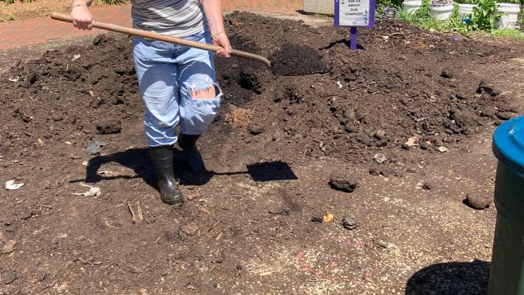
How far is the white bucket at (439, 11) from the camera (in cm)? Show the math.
Edge pixels: (428, 11), (453, 11)
True size ≈ 34.5 cm
Size in pixels = 453 - 428 = 25 px
Focal length ≈ 550 px
Depth = focal length × true size / size in pixels = 550 × 34.5 / 25 = 759.0 cm
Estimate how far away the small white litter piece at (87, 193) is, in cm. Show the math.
Edge pixels: (73, 193), (99, 195)
True size ≈ 16.6 cm
Size in pixels = √((99 - 73)² + (195 - 193)²) = 26 px
Depth = focal length × true size / size in pixels = 550 × 16.6 / 26 = 351.2 cm
